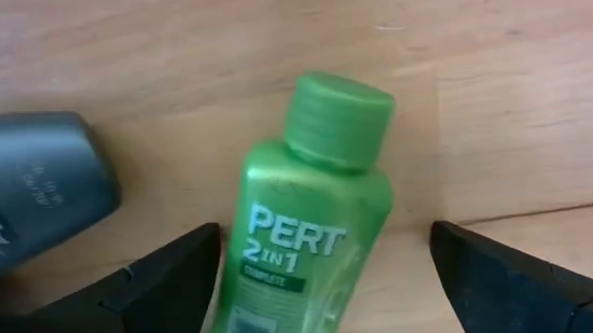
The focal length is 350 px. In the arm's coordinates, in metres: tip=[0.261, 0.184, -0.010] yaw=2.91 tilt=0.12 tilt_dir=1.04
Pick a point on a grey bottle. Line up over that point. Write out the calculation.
Grey bottle: pixel (23, 189)
Going straight down, the gripper lands at: (335, 241)
Offset right in the image ≈ -0.076 m
Offset up in the image ≈ 0.027 m
Image right, in the arm's axes = (cos(yaw), sin(yaw)) = (cos(2.91), sin(2.91)) = (-0.973, 0.230)
Image up, in the arm's axes = (-sin(yaw), cos(yaw)) = (-0.230, -0.973)
Move = offset right × image right + offset up × image up = -0.076 × (-0.973, 0.230) + 0.027 × (-0.230, -0.973) = (0.068, -0.044) m
Goal = tip + move = (0.261, 0.184) + (0.068, -0.044) = (0.329, 0.140) m
Length of the move = √(0.068² + (-0.044)²) = 0.081 m
Lined up already (within 0.02 m)? 0.081 ≥ 0.02, so no
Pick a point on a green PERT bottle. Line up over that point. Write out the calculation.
Green PERT bottle: pixel (303, 248)
Going straight down, the gripper lands at: (335, 241)
Offset right in the image ≈ -0.009 m
Offset up in the image ≈ 0.015 m
Image right, in the arm's axes = (cos(yaw), sin(yaw)) = (cos(2.91), sin(2.91)) = (-0.973, 0.230)
Image up, in the arm's axes = (-sin(yaw), cos(yaw)) = (-0.230, -0.973)
Move = offset right × image right + offset up × image up = -0.009 × (-0.973, 0.230) + 0.015 × (-0.230, -0.973) = (0.005, -0.017) m
Goal = tip + move = (0.261, 0.184) + (0.005, -0.017) = (0.266, 0.167) m
Length of the move = √(0.005² + (-0.017)²) = 0.018 m
Lined up already (within 0.02 m)? 0.018 < 0.02, so yes
